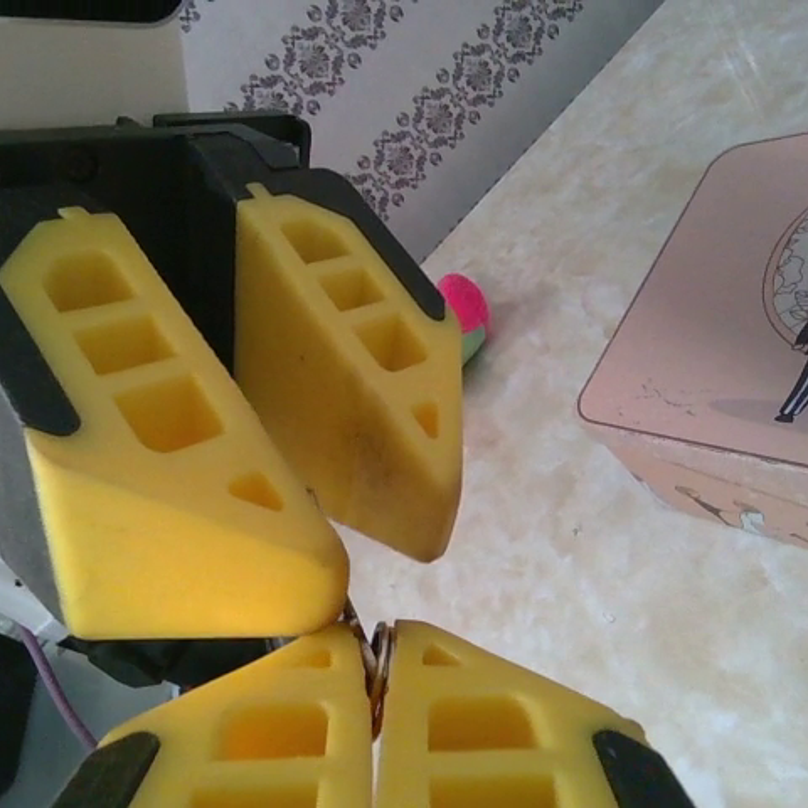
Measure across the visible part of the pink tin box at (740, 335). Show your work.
Physical size ≈ 19.5 cm
Opposite edges: (740, 147), (740, 527)
Size in pixels = 527 − 147 = 380 px
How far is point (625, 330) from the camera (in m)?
0.327
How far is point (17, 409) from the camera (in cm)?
7.4
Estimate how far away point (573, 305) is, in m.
0.497
